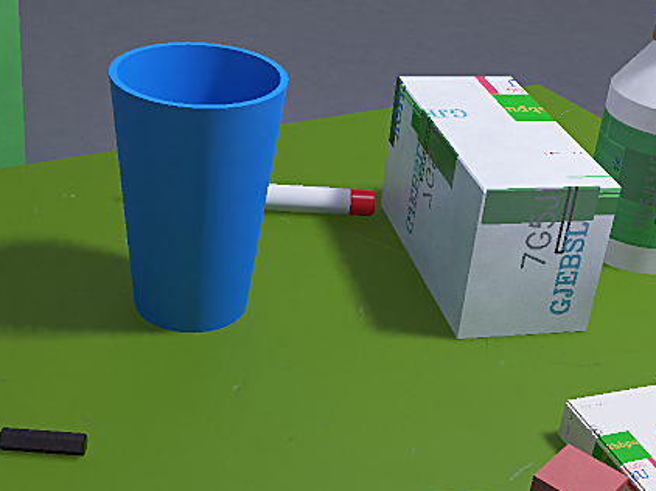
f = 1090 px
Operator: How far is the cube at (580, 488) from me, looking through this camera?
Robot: 37.8 cm
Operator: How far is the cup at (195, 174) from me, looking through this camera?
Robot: 43.1 cm
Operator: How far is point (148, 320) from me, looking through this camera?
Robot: 48.3 cm
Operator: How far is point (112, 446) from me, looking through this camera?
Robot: 41.1 cm
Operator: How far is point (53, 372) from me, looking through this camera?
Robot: 44.6 cm
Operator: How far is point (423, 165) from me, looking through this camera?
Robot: 52.7 cm
